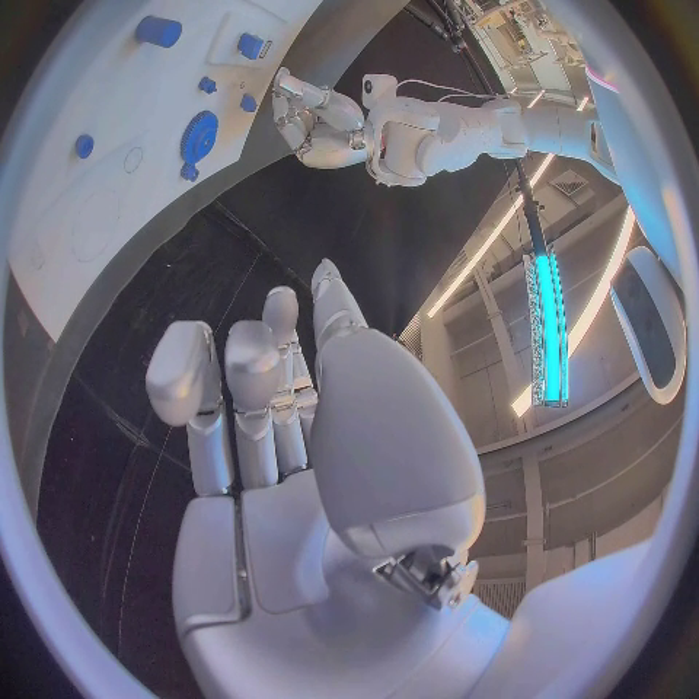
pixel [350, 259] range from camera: 112.7 cm
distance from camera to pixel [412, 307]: 143.1 cm
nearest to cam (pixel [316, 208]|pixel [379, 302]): pixel [316, 208]
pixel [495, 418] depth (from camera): 200.6 cm
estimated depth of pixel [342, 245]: 106.7 cm
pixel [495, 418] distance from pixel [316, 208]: 269.9 cm
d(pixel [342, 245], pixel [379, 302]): 43.3 cm
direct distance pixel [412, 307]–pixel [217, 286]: 128.2 cm
